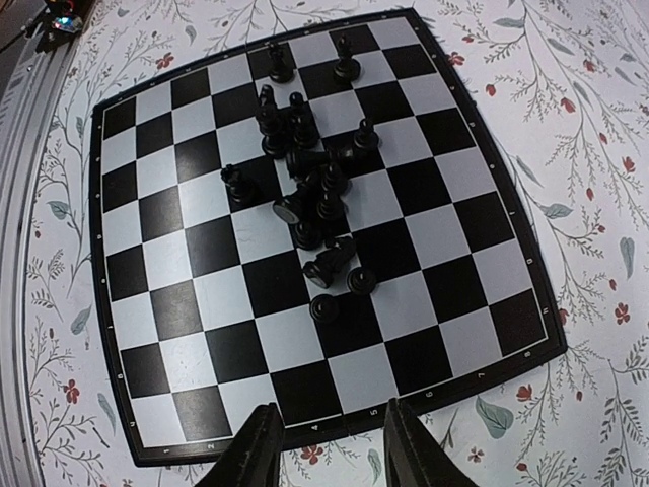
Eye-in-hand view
Looking down the gripper's axis, how far ahead of the tips is the black-and-grey chessboard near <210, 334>? 83 mm more.
Straight-line distance, gripper fingertips to the floral table cover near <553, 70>? Distance is 317 mm.
What left-right shift would put the TCP in line with the black-and-grey chessboard? Probably 67 mm left.
What is the remaining forward travel for the fingers to reach the pawn near <330, 208>? Looks like 110 mm.
Need the vertical delta between the gripper's pointing axis and the pawn near <330, 208> in gripper coordinates. Around 25 mm up, I think.
